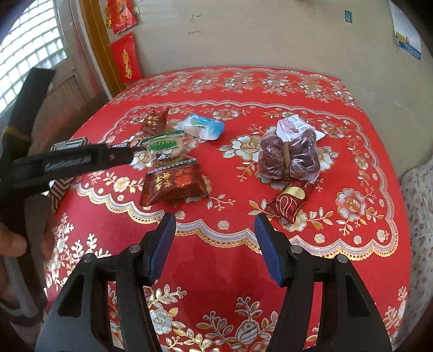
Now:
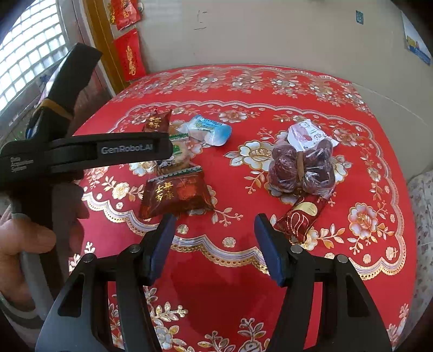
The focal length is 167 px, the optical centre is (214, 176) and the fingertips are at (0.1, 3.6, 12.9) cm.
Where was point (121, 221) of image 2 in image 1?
[122, 212]
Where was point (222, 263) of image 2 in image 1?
[217, 245]
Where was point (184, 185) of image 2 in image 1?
[181, 174]
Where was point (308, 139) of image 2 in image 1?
[295, 132]
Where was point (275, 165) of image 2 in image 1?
[264, 154]
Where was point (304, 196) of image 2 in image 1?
[292, 182]
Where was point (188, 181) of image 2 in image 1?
[185, 171]
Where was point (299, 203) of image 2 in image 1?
[287, 187]
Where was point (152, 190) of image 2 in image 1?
[151, 181]
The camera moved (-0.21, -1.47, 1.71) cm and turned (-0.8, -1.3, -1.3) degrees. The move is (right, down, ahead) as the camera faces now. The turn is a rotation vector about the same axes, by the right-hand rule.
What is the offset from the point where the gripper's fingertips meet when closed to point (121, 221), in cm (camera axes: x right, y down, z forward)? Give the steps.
In image 1: (122, 212)
Lens distortion: too large to triangulate
Estimated depth ≈ 17.8 cm
Right of the camera ≈ -11.5 cm
Down from the camera ≈ 5.5 cm
Offset = (right, down, depth) - fingertips = (-11.5, 5.5, 17.8) - (0.1, 3.6, 12.9) = (-11.6, 1.9, 4.9) cm
Between the fingers? no
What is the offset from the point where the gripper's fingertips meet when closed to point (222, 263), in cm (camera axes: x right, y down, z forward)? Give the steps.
In image 1: (217, 245)
Lens distortion: too large to triangulate
Estimated depth ≈ 13.7 cm
Right of the camera ≈ 0.7 cm
Down from the camera ≈ 7.9 cm
Offset = (right, down, depth) - fingertips = (0.7, 7.9, 13.7) - (0.1, 3.6, 12.9) = (0.6, 4.3, 0.8) cm
Between the fingers? no
